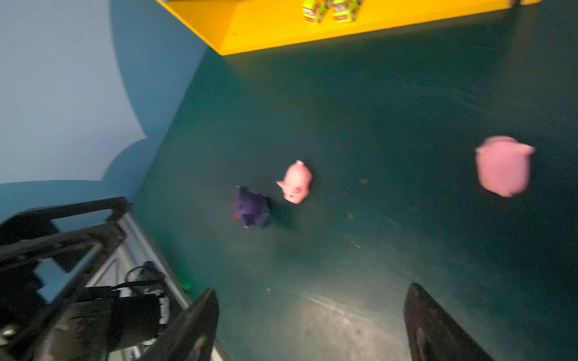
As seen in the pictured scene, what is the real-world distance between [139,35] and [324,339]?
2.035ft

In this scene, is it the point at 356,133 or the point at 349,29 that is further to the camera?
the point at 349,29

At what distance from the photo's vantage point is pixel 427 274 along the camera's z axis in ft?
0.680

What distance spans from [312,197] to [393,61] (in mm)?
190

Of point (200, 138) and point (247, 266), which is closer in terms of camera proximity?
point (247, 266)

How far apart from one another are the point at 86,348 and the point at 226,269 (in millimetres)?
156

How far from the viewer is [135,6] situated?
47.7cm

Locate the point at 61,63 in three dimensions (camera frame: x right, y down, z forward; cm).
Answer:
(-41.8, -20.3, 44.8)

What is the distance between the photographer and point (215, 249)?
378 millimetres

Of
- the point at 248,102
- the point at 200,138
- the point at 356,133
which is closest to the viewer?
the point at 356,133

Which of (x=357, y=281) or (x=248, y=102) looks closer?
(x=357, y=281)

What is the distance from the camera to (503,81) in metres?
0.202

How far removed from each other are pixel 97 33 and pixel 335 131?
505 millimetres

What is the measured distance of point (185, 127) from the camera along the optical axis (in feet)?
1.739

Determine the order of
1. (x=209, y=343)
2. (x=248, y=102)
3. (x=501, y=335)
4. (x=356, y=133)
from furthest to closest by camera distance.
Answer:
(x=248, y=102), (x=356, y=133), (x=501, y=335), (x=209, y=343)

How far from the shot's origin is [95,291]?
0.306 metres

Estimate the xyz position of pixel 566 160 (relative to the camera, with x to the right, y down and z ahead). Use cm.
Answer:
(22.2, -1.4, 16.8)

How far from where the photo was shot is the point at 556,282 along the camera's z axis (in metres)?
0.159

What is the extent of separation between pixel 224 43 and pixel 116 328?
1.595 ft

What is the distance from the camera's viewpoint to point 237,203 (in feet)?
0.934

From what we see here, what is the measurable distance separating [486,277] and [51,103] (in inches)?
27.44

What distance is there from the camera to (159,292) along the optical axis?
0.410 metres

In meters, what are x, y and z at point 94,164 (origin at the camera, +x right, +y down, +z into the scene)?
(-0.418, -0.035, 0.533)
